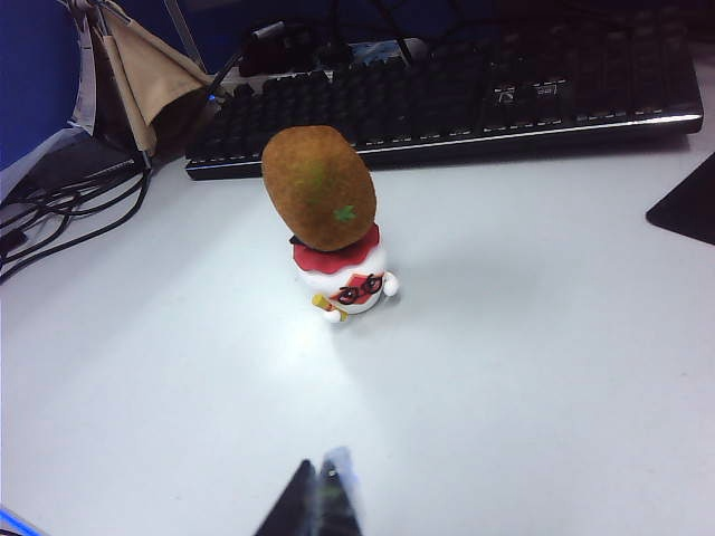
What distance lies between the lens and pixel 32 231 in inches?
20.25

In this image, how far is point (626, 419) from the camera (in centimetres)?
21.4

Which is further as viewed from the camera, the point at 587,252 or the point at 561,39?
the point at 561,39

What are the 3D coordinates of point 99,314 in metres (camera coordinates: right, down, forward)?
(-0.192, 0.035, 0.371)

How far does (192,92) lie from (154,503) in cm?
44.4

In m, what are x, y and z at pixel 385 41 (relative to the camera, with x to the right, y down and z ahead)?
(0.026, -0.263, 0.596)

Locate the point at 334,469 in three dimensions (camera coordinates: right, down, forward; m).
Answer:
(-0.013, 0.091, 0.229)

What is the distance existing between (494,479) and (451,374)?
0.057 metres

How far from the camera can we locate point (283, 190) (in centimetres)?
24.3

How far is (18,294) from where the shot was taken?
0.423 m

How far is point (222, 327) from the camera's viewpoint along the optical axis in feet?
1.064

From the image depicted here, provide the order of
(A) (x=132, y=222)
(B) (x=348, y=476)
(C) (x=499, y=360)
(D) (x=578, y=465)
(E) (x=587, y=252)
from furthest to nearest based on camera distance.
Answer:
(A) (x=132, y=222) > (E) (x=587, y=252) > (C) (x=499, y=360) > (B) (x=348, y=476) > (D) (x=578, y=465)

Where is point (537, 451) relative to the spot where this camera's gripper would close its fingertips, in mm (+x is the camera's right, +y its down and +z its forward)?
(81, 40, 117)

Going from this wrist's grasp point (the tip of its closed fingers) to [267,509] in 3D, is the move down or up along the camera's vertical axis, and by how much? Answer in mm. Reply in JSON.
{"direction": "down", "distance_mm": 69}

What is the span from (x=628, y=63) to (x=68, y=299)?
17.98 inches

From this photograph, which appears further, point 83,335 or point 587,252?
point 83,335

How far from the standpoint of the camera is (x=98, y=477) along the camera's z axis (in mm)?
258

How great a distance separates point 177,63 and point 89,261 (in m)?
0.232

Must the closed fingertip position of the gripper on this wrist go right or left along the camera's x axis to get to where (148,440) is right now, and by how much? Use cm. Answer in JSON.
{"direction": "left", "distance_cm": 10.5}

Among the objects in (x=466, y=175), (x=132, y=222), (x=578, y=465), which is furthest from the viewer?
(x=132, y=222)

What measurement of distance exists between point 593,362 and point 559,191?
0.481 ft

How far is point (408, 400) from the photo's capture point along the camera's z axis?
248 mm

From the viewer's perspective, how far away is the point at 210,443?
0.843 ft

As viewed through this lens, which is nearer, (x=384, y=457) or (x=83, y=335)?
(x=384, y=457)

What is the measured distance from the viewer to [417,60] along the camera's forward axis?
0.474m

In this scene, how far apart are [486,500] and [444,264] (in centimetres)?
15.0

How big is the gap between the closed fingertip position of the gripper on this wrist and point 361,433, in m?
0.150
